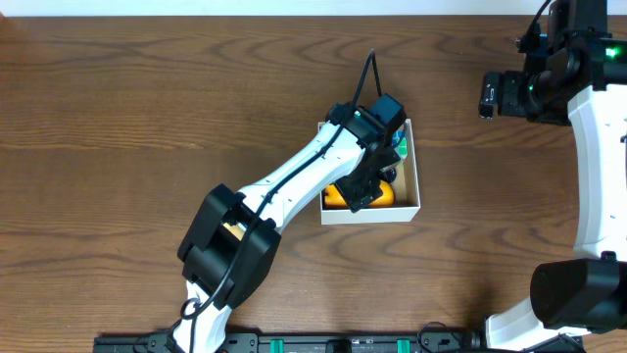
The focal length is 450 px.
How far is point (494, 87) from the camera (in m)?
0.664
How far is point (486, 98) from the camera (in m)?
0.664
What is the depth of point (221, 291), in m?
0.497
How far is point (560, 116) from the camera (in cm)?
64.1
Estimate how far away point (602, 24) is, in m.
0.520
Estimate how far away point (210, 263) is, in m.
0.499
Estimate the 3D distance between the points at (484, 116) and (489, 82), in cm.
4.9
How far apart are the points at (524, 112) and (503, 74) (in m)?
0.064
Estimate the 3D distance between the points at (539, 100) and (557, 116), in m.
0.074
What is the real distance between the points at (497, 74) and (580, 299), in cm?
36.0
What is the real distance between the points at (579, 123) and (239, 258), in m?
0.390
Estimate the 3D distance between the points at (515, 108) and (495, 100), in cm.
3.3
